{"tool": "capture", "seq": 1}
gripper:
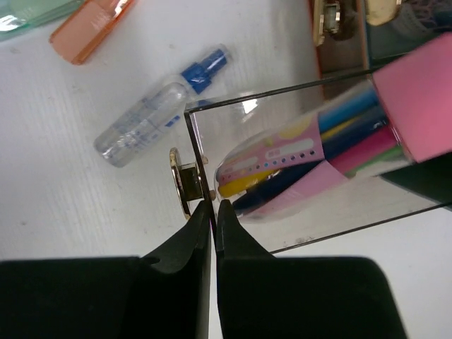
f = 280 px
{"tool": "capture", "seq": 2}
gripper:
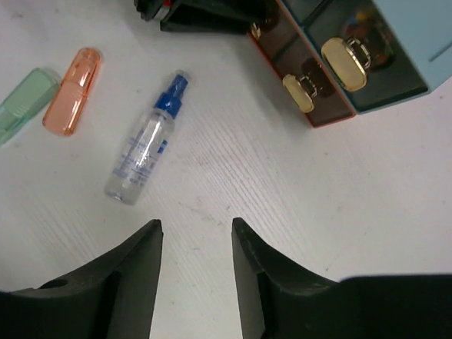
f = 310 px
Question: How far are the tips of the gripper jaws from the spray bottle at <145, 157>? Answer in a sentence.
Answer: From the fingertips, the distance to the spray bottle at <145, 157> comes to 13.6 cm.

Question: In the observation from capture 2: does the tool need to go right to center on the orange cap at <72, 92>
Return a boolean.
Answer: false

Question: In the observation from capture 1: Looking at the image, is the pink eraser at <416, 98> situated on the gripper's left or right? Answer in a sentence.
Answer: The lateral correction needed for the pink eraser at <416, 98> is to the right.

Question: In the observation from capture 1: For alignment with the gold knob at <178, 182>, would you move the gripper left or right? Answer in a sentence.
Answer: With the gripper as reference, the gold knob at <178, 182> sits to the left.

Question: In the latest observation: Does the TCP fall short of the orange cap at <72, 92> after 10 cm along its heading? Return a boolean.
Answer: true

